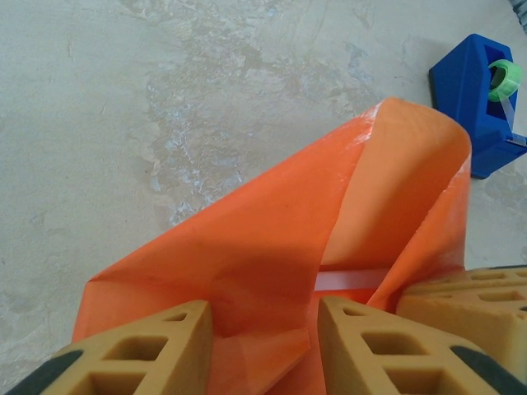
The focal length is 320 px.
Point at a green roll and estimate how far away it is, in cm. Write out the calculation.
Position in the image: (507, 77)
Edges: (505, 97), (506, 60)
Span in the image = sqrt((506 - 505)**2 + (97 - 60)**2) = 37 px
True span ~ 3.9 cm
Distance from the camera = focal length * true span / span in the image = 320 * 3.9 / 37 = 33.7 cm
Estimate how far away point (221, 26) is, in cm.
33.8
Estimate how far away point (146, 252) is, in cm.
8.8
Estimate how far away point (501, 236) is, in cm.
36.1
